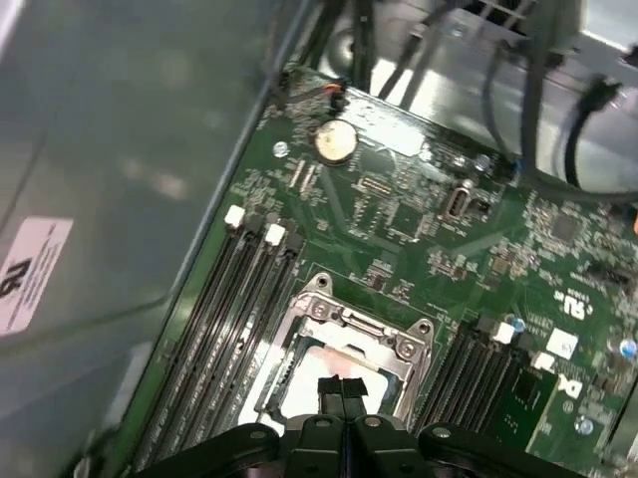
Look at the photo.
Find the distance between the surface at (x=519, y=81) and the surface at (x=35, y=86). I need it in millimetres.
222
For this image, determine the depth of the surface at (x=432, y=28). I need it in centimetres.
21.2
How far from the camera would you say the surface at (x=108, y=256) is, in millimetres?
122
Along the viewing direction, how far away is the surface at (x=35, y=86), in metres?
0.070
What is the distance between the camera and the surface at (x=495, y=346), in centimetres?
19.2
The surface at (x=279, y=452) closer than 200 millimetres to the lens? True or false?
true
